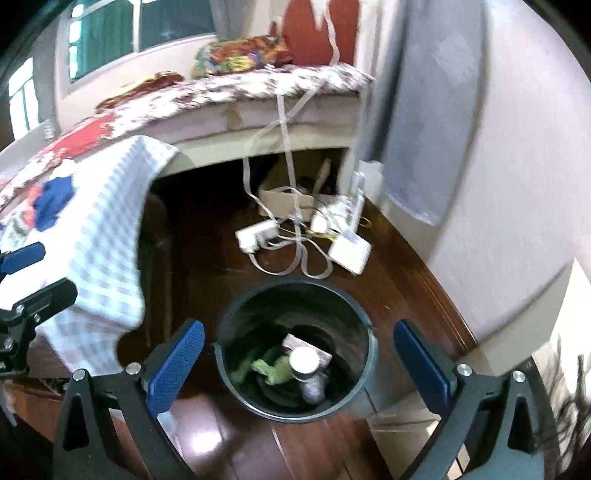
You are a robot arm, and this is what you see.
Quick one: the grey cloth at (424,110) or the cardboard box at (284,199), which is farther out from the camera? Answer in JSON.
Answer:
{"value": "cardboard box"}
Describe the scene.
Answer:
A robot gripper with blue pads is held above a round dark bin with a few items inside, on a shiny brown floor. Behind it, white cables and plugs lie tangled near a bed with patterned bedding. Curtains and a window are also in view.
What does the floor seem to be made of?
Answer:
Glossy brown wood or wood-look tile
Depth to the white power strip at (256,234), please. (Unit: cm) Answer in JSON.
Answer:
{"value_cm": 73.0}
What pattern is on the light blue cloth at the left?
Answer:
Blue and white checks
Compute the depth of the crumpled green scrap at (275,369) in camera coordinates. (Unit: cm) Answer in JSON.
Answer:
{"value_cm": 46.2}
